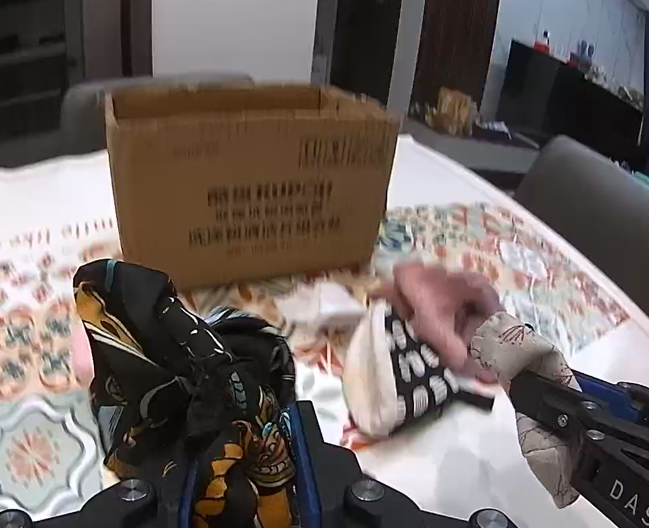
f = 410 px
1. Which one's further back, the point at (439, 61) or the point at (359, 43)?
The point at (359, 43), it's more distant.
2. Depth to the point at (43, 331), please. Report lengths in m.
Its depth is about 0.27 m.
3. Farther one, the point at (201, 56) or the point at (73, 121)?
The point at (201, 56) is deeper.
4. Which has the larger distance to the camera, the point at (471, 154) or the point at (315, 455)?
The point at (471, 154) is more distant.
